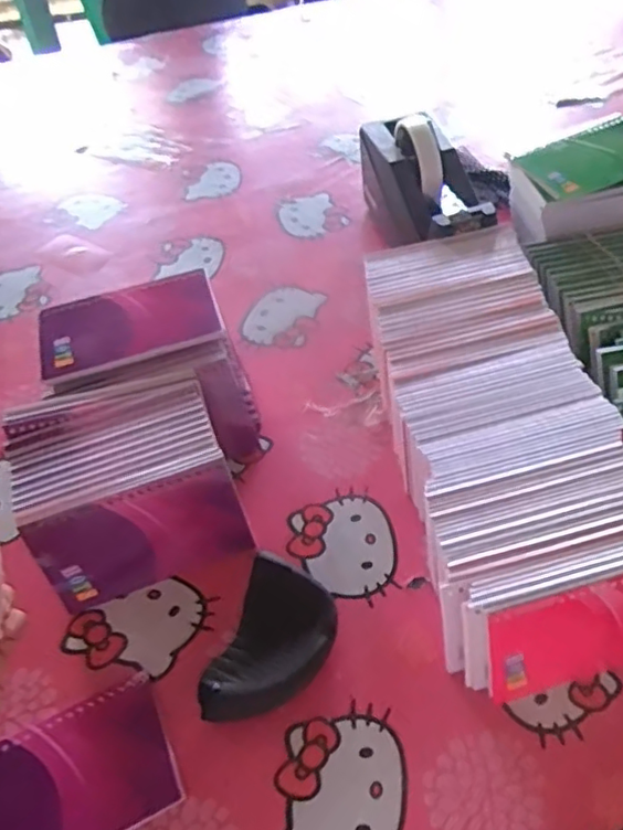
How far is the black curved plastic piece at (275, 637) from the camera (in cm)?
40.9
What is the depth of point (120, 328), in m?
0.489
